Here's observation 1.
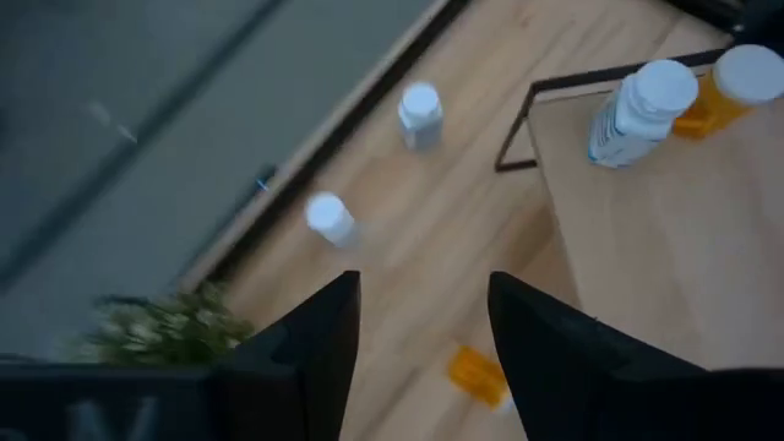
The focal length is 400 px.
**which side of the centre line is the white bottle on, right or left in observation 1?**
Right.

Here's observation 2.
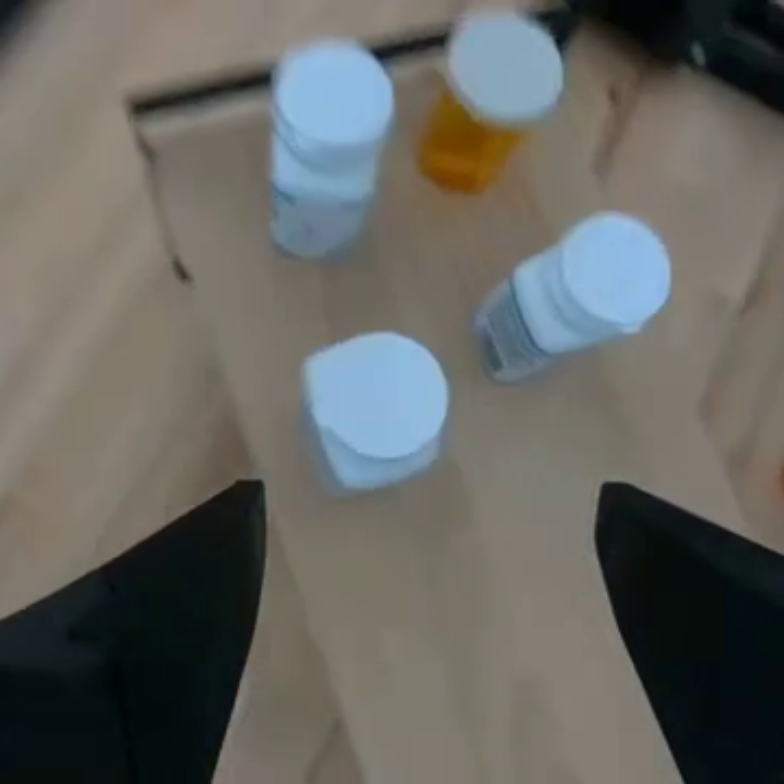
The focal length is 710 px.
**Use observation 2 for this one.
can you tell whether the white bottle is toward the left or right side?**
Right.

